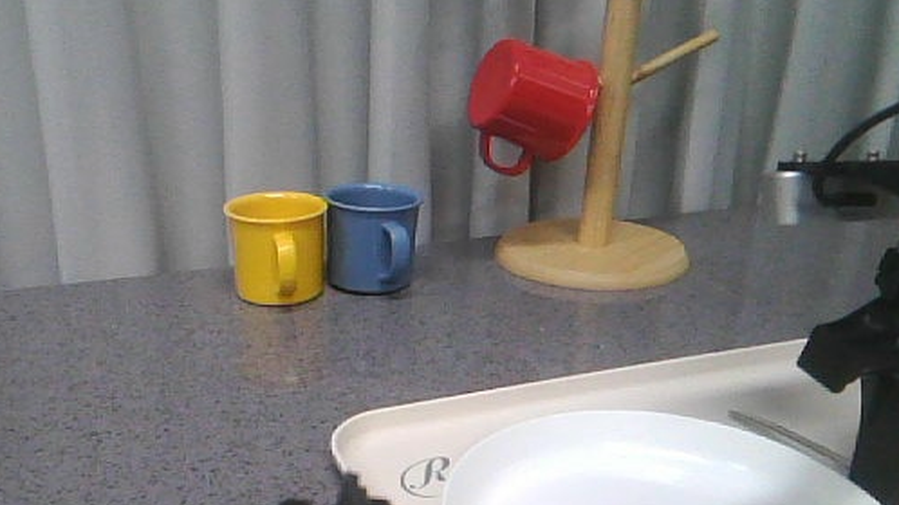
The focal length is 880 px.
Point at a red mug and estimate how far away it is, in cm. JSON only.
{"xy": [535, 100], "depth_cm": 62.1}
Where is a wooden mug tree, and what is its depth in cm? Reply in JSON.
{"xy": [594, 220], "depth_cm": 70.9}
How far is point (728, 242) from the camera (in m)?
0.758
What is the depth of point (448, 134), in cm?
74.9
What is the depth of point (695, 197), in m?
0.839
